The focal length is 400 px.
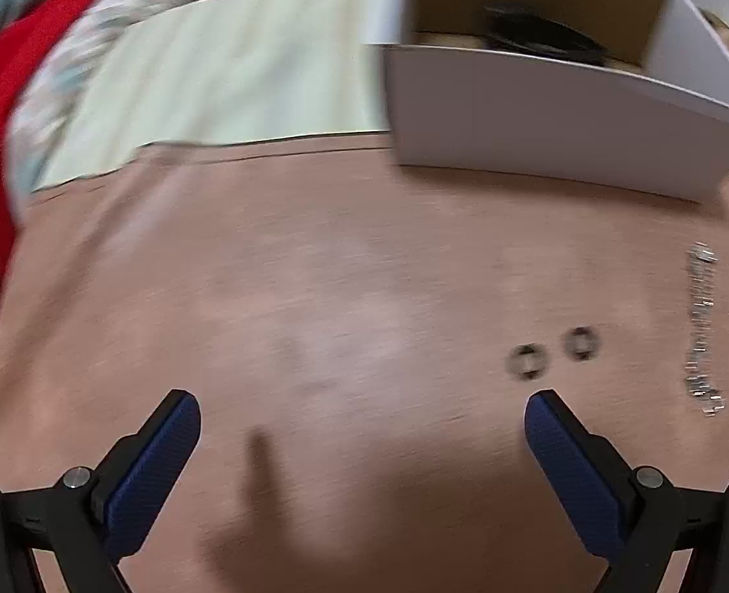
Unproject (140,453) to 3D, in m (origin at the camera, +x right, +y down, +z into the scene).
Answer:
(-0.052, 0.037, 0.077)

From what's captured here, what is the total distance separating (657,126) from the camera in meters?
0.122

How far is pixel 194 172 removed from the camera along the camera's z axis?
0.193 meters

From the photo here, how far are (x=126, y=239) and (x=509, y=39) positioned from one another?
0.244 metres

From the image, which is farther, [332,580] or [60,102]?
[60,102]

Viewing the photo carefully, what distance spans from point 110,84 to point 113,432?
269 millimetres

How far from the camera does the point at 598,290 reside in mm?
153

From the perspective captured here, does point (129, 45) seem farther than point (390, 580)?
Yes

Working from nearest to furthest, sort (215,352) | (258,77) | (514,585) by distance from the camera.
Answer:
1. (514,585)
2. (215,352)
3. (258,77)

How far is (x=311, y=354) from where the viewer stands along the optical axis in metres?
0.157

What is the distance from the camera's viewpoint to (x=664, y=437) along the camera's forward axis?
12.7 centimetres

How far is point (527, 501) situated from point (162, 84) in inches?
12.83

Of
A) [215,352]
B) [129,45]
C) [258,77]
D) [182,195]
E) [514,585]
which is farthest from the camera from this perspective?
[129,45]

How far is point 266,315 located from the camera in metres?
0.165

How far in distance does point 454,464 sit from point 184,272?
5.70 inches

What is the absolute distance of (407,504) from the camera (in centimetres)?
13.4

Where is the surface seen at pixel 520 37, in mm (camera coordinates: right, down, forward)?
(94, -153, 188)

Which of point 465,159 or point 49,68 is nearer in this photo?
point 465,159

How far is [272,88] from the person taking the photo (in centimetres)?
20.9

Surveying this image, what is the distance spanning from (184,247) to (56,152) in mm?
177

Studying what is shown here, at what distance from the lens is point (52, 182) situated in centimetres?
21.3

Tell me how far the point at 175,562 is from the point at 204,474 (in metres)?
0.047

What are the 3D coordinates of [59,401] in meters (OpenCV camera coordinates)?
(-0.159, 0.058, 0.158)
